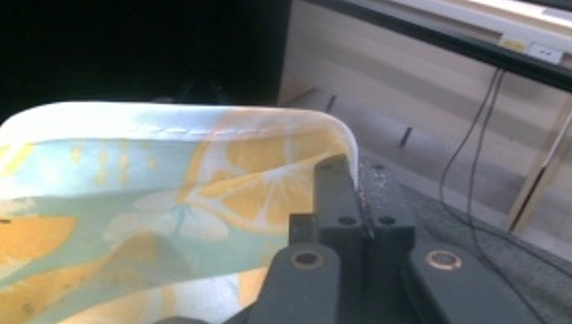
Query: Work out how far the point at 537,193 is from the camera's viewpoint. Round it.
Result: Approx. 5 feet.
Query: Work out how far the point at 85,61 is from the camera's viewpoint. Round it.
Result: Approx. 4 feet.
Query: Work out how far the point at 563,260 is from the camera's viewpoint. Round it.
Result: Approx. 5 feet.
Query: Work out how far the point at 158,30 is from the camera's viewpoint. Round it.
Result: Approx. 4 feet.
